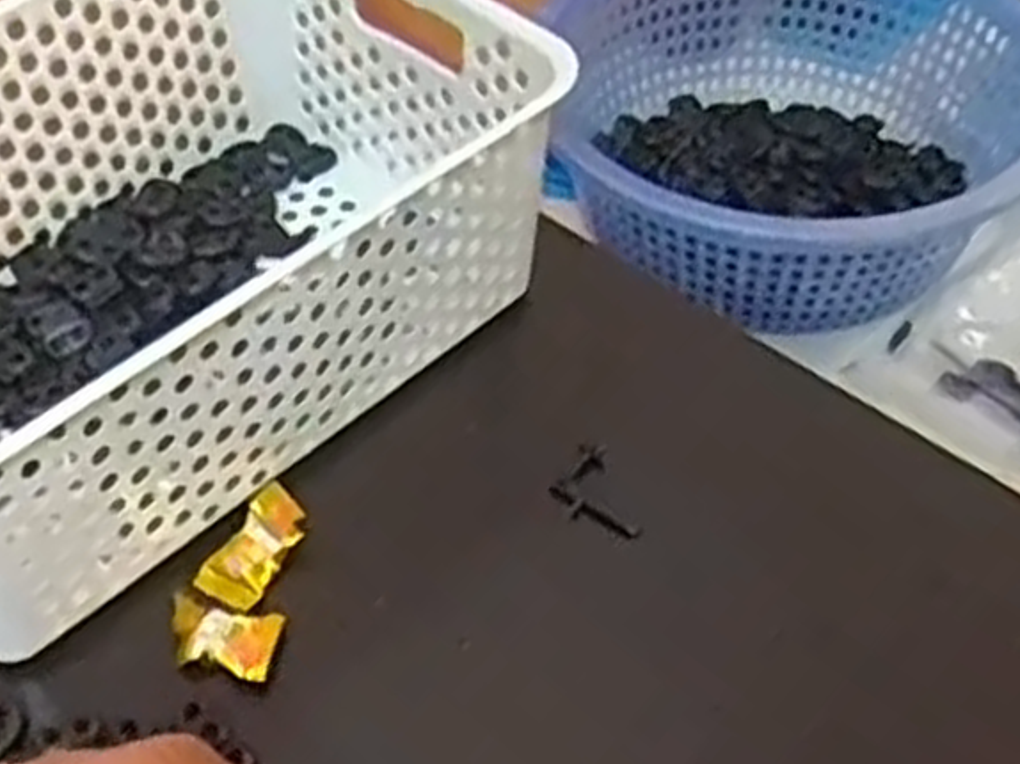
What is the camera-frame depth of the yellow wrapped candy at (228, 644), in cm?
47.1
